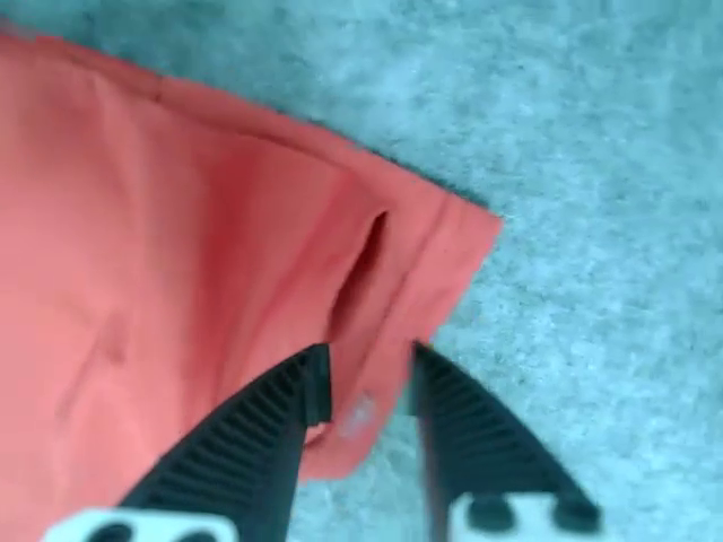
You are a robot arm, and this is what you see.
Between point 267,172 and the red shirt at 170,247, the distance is 36 millimeters.
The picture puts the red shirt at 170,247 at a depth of 146 millimeters.
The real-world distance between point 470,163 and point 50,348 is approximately 142 millimeters.
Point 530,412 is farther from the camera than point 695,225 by 27 millimeters.
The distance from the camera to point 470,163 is 152 millimeters.
